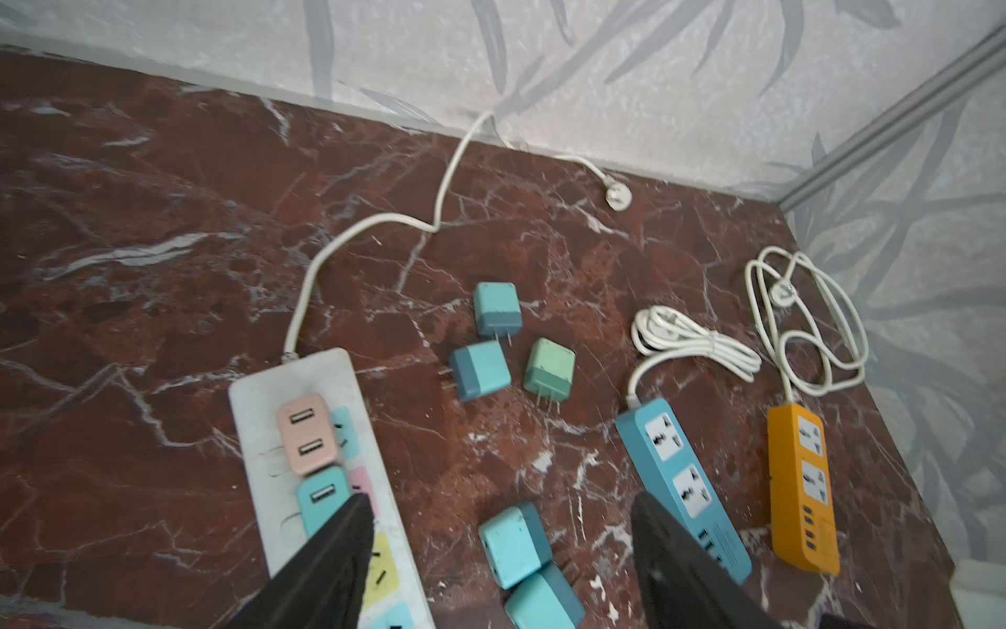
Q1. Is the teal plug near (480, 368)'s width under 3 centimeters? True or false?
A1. false

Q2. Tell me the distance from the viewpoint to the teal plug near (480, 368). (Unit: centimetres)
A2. approx. 31.3 centimeters

